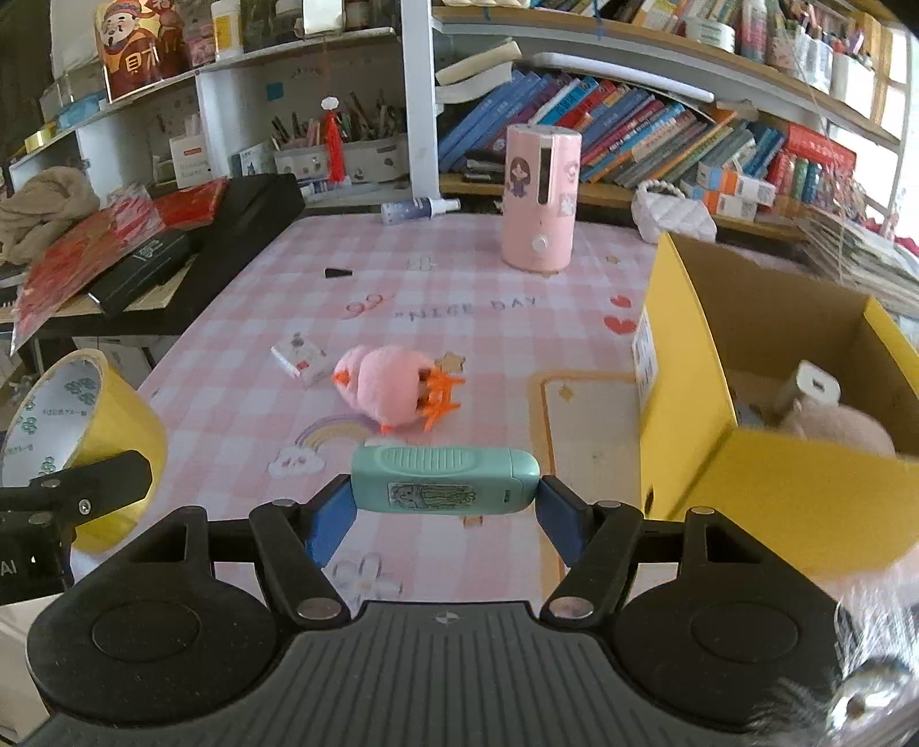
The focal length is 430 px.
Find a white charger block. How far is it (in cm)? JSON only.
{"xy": [811, 382], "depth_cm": 24.1}
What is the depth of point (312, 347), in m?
0.356
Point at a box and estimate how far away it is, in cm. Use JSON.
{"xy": [719, 180], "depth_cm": 55.2}
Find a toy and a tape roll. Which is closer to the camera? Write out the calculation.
Toy: pixel (394, 385), depth ≈ 28.2 cm
Tape roll: pixel (81, 413), depth ≈ 15.2 cm
Depths: 15.2 < 28.2
Closer: tape roll
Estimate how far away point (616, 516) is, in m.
0.087
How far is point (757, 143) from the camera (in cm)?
53.7
